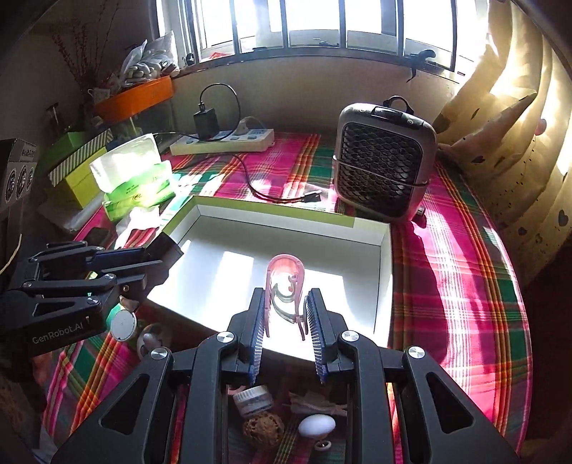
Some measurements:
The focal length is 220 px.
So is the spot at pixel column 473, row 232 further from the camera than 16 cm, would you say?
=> yes
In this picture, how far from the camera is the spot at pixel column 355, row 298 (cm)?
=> 19.0 cm
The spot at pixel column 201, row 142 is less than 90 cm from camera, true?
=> yes
